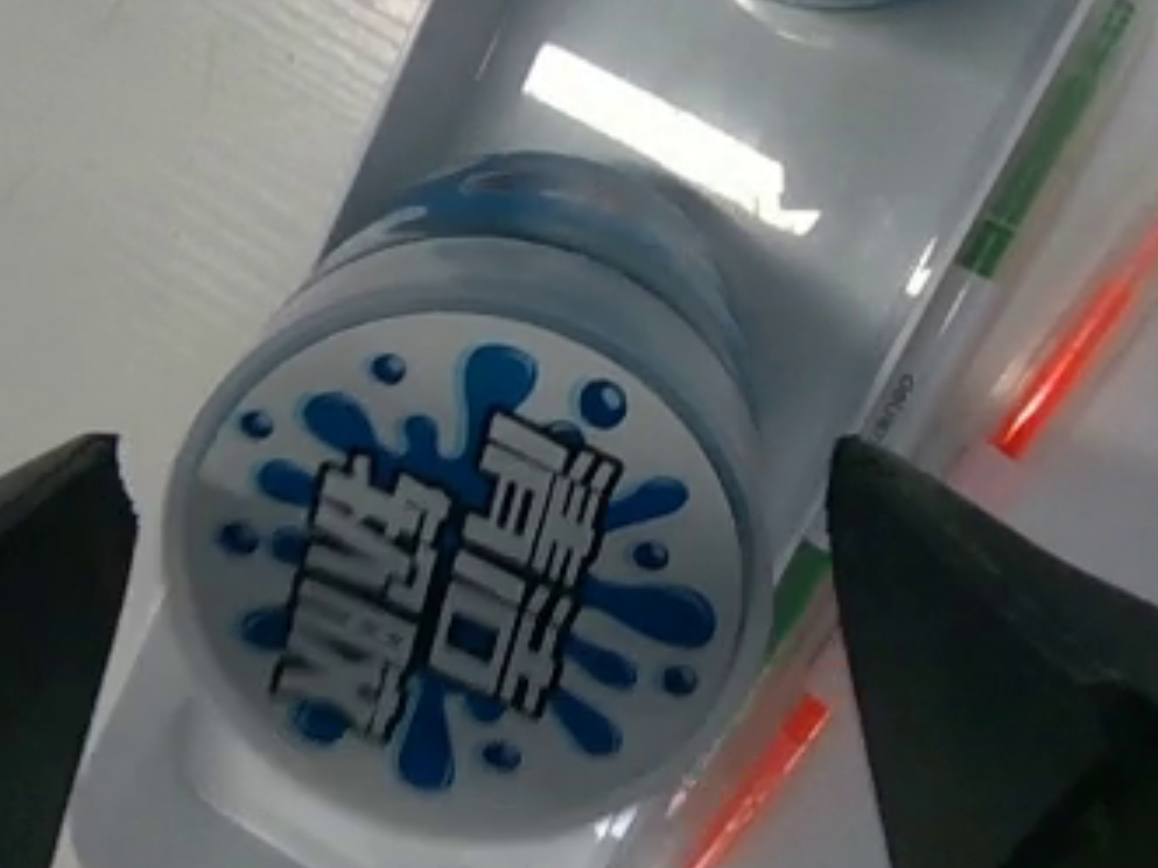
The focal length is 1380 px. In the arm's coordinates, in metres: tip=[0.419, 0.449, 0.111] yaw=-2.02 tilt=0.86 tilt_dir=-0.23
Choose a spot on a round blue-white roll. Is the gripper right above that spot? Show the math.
Round blue-white roll: pixel (470, 568)
Spot straight below the gripper: (473, 470)
Gap right in the picture ≈ 0.003 m
Gap up in the picture ≈ -0.008 m
Picture right, in the arm's axes = (cos(yaw), sin(yaw)) = (cos(-2.02), sin(-2.02)) = (-0.434, -0.901)
Picture up, in the arm's axes = (-sin(yaw), cos(yaw)) = (0.901, -0.434)
Move = gap right · picture right + gap up · picture up = 0.003 · (-0.434, -0.901) + (-0.008) · (0.901, -0.434) = (-0.009, 0.001) m
New position = tip + move = (0.419, 0.449) + (-0.009, 0.001) = (0.410, 0.450) m
Distance to move = √((-0.009)² + 0.001²) = 0.009 m
Lined up (within 0.02 m)? 0.009 < 0.02, so yes
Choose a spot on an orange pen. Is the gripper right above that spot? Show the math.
Orange pen: pixel (1093, 327)
Spot straight below the gripper: (473, 470)
Gap right in the picture ≈ 0.073 m
Gap up in the picture ≈ 0.013 m
Picture right, in the arm's axes = (cos(yaw), sin(yaw)) = (cos(-2.02), sin(-2.02)) = (-0.434, -0.901)
Picture up, in the arm's axes = (-sin(yaw), cos(yaw)) = (0.901, -0.434)
Move = gap right · picture right + gap up · picture up = 0.073 · (-0.434, -0.901) + 0.013 · (0.901, -0.434) = (-0.020, -0.071) m
New position = tip + move = (0.419, 0.449) + (-0.020, -0.071) = (0.399, 0.378) m
Distance to move = √((-0.020)² + (-0.071)²) = 0.074 m
Lined up (within 0.02 m)? 0.074 ≥ 0.02, so no
